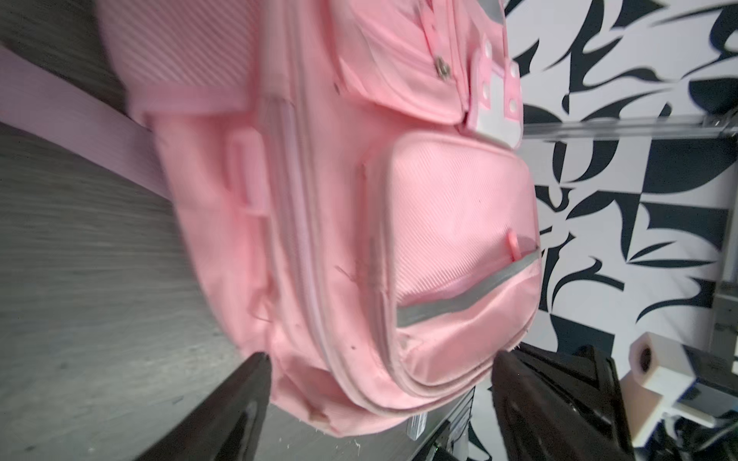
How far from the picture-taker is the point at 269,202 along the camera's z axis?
0.11m

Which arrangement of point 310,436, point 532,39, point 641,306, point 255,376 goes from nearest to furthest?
point 255,376 < point 310,436 < point 532,39 < point 641,306

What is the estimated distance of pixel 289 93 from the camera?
0.10 metres

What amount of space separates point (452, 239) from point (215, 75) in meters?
0.14

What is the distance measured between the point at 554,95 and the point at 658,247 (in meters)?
0.41

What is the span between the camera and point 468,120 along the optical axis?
177mm

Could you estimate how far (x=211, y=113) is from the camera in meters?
0.10

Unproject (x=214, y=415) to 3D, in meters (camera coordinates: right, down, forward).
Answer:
(-0.039, 0.044, 0.068)

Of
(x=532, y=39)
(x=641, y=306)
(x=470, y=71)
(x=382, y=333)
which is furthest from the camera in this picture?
(x=641, y=306)

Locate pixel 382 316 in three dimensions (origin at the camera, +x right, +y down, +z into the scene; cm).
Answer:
(0.7, 3.6, 11.9)

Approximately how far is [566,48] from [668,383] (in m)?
0.53

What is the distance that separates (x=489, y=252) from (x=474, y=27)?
0.16m

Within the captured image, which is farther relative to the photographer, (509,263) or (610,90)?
(610,90)

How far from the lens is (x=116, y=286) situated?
13.9 centimetres

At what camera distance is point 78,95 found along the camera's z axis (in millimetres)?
118

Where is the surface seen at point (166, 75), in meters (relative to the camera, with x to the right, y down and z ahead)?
(-0.077, -0.056, 0.100)

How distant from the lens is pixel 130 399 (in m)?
0.15

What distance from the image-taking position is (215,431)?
0.227 ft

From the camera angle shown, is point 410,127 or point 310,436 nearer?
point 410,127

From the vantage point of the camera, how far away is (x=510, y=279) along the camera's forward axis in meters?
0.21

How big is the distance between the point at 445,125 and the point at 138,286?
199mm

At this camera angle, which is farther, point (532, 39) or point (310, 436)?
point (532, 39)

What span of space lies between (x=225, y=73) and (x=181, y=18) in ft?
0.07
